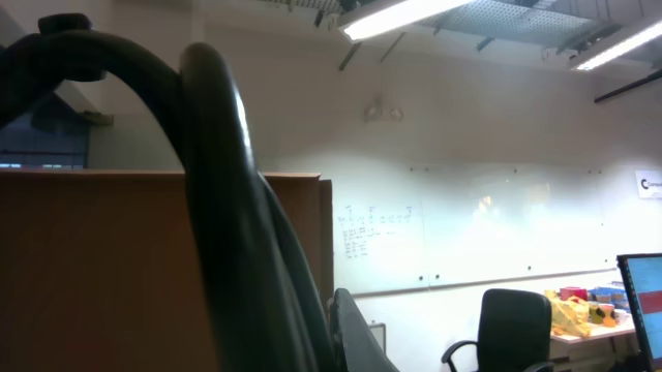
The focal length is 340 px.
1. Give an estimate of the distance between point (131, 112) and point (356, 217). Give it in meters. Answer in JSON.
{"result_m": 1.66}
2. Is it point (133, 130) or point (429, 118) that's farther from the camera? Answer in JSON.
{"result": "point (429, 118)"}
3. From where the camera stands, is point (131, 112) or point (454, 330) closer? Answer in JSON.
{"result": "point (131, 112)"}
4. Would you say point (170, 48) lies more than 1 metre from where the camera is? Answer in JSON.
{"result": true}
